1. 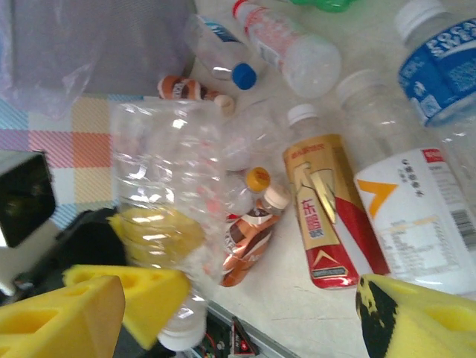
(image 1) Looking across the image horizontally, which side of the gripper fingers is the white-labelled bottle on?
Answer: right
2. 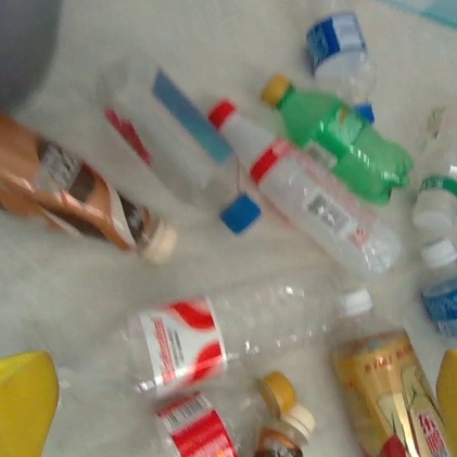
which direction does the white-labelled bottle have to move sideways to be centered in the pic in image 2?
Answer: left
